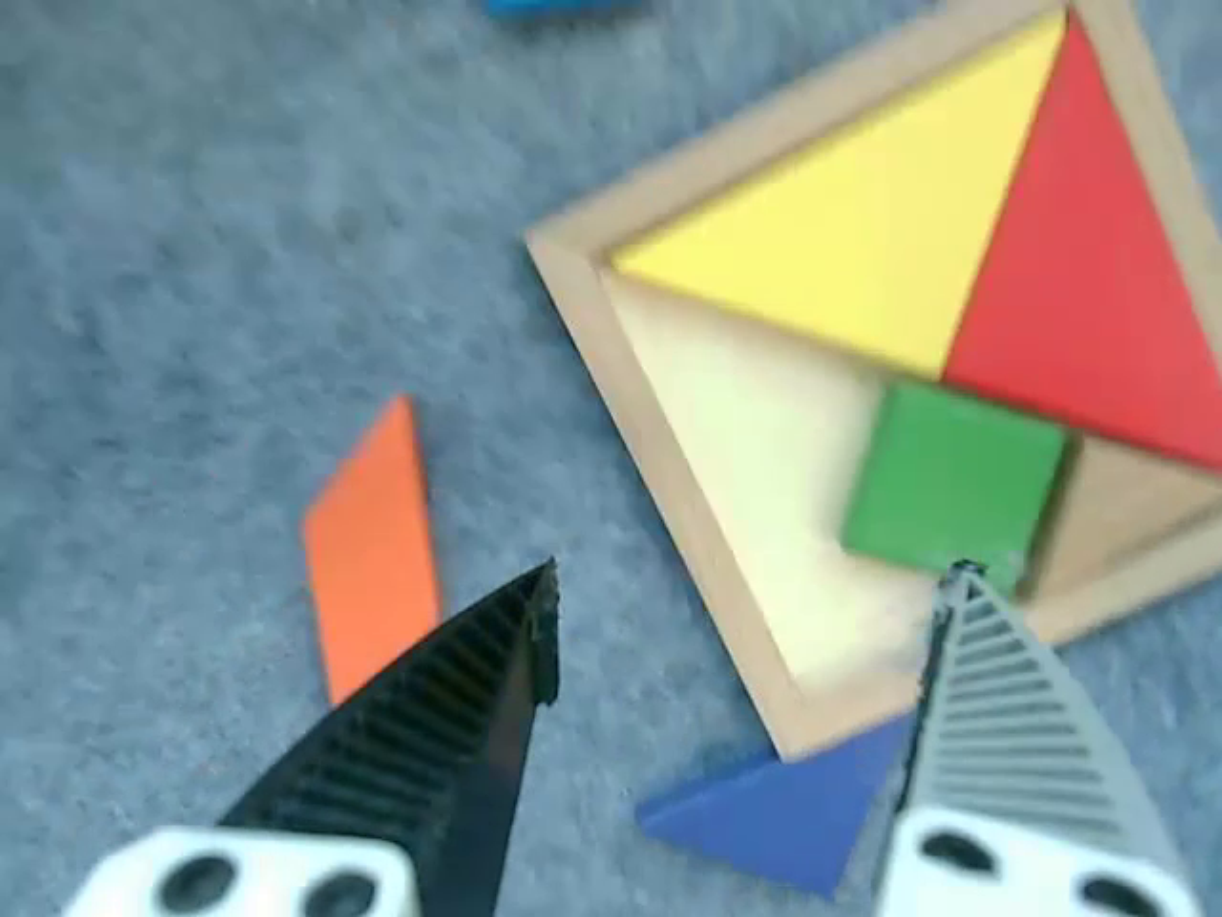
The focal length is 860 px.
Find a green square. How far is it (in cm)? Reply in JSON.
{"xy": [957, 472], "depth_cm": 17.7}
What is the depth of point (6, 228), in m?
0.189
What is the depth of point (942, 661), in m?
0.098
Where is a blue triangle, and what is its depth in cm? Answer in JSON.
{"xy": [778, 820], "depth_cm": 19.1}
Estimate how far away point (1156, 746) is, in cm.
19.2
